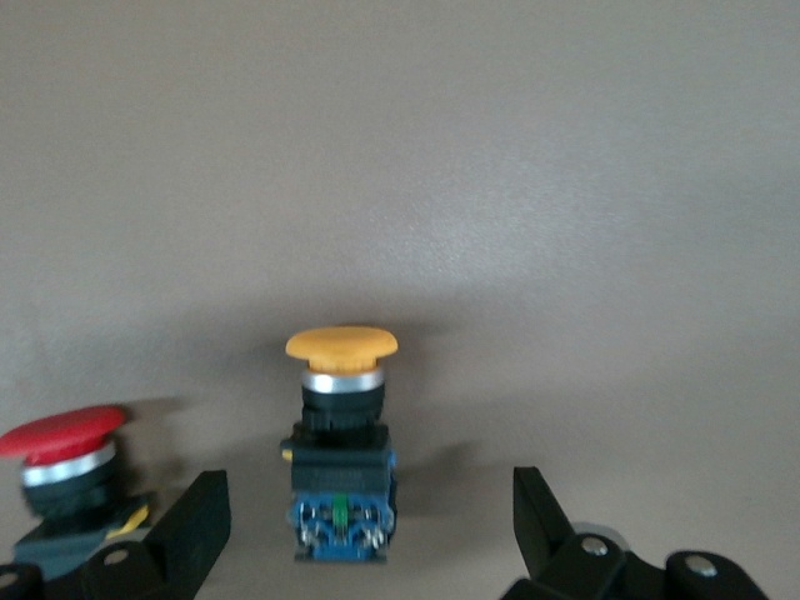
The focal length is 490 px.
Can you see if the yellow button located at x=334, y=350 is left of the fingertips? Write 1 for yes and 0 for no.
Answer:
1
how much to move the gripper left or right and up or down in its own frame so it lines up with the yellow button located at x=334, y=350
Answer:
left: 1.4 centimeters, then up: 4.1 centimeters
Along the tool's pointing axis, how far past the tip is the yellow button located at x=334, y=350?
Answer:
approx. 1.4 centimeters
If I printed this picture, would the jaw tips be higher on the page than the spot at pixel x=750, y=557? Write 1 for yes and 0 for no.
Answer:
1
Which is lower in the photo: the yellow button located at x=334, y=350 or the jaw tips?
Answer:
the jaw tips
